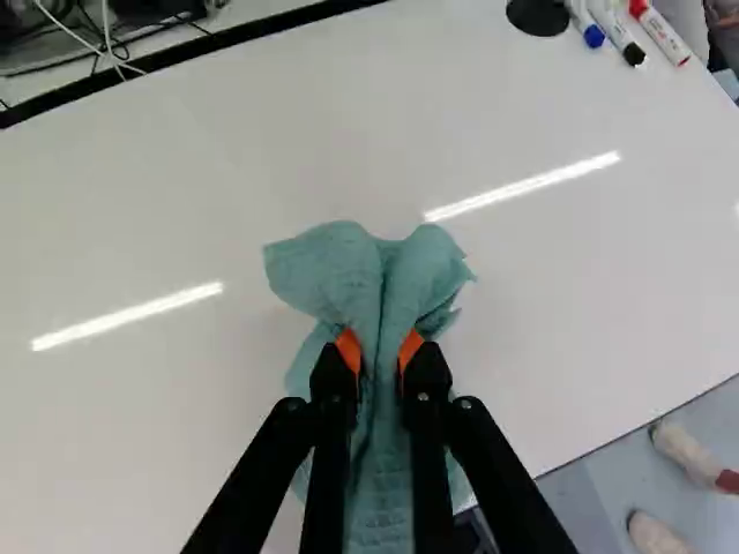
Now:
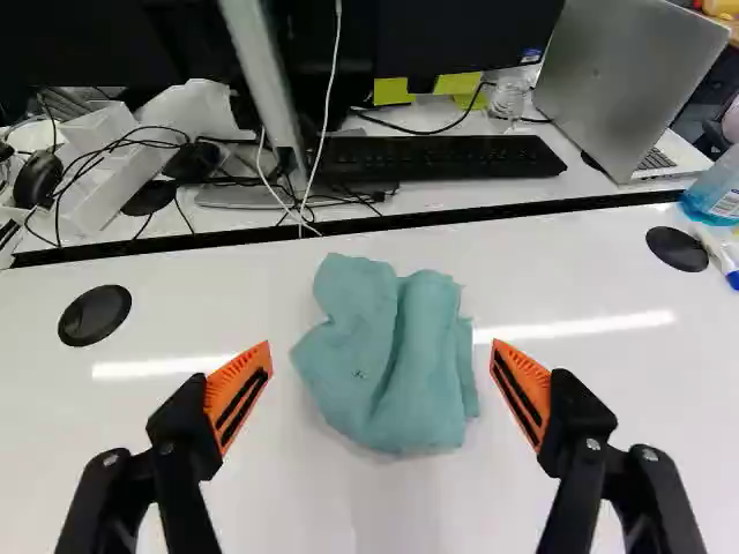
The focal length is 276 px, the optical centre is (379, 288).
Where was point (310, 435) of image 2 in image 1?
[164, 256]
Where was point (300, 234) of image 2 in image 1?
[123, 79]
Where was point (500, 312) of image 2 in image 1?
[343, 112]
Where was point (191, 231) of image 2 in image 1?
[5, 107]
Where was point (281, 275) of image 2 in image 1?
[107, 125]
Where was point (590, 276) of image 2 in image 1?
[440, 58]
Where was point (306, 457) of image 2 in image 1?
[164, 273]
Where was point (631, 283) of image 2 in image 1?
[481, 58]
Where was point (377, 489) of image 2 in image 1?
[230, 281]
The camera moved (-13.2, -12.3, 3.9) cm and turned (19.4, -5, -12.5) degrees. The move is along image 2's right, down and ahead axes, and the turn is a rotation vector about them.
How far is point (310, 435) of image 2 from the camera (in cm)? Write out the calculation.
Same point in image 1: (164, 256)
Lens distortion: small
Without the rotation = (164, 256) rotated by (-19.4, 5, 12.5) degrees = (203, 308)
Shift in y = 308 - 435 = -127 px
Pixels from centre = 308 - 288 = 20 px
Depth = (focal length × move down - pixels from centre × move ahead) / shift = (276 × (-12.3) - 20 × 3.9) / (-127) = (-3394.8 - 78) / (-127) = -3472.8 / (-127) = 27.3 cm
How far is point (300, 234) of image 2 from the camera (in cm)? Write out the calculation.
Same point in image 1: (123, 79)
Lens distortion: too large to triangulate
Estimated depth ≈ 43.0 cm
